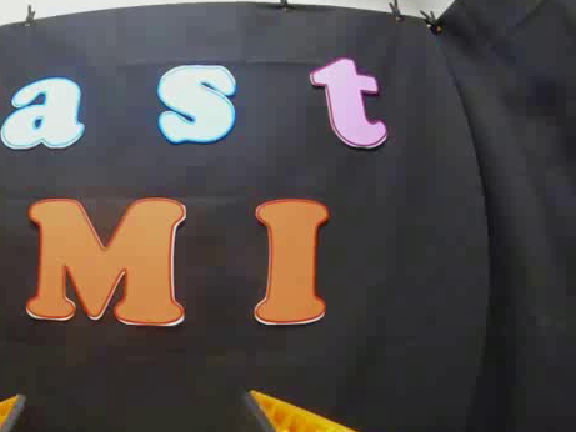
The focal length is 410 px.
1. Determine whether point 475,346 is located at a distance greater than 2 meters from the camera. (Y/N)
N
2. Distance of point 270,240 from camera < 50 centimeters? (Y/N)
N
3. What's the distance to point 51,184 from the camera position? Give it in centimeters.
about 87.0 centimeters
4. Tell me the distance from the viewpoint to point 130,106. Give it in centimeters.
about 96.6 centimeters
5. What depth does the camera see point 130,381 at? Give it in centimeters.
about 80.1 centimeters
